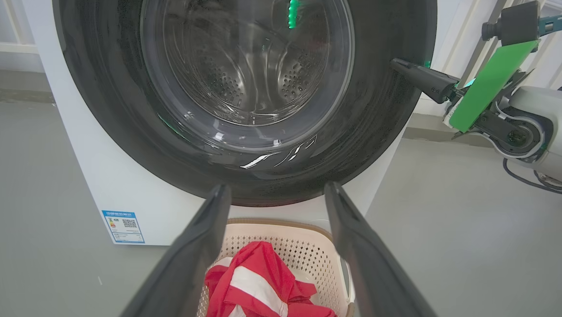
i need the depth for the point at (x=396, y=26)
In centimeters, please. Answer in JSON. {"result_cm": 30.3}
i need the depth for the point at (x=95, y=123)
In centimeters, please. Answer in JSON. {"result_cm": 38.7}
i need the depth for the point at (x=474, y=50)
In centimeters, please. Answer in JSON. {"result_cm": 129.3}
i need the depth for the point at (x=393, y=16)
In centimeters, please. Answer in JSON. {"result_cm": 29.8}
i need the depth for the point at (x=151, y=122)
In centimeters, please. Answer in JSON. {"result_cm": 37.3}
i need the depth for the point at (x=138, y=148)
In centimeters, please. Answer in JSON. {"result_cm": 38.3}
